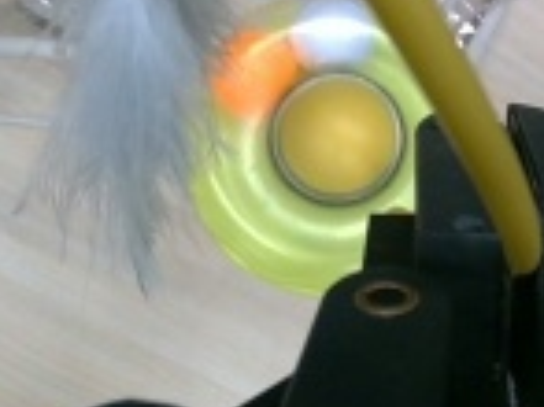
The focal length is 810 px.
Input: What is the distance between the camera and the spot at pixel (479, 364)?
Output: 8.1 cm
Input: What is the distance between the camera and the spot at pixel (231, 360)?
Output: 50.8 cm
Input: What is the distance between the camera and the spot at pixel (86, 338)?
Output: 49.9 cm
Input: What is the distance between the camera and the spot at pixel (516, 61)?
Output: 49.8 cm
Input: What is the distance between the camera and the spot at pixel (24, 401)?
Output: 50.2 cm
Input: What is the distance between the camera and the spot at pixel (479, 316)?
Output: 8.1 cm
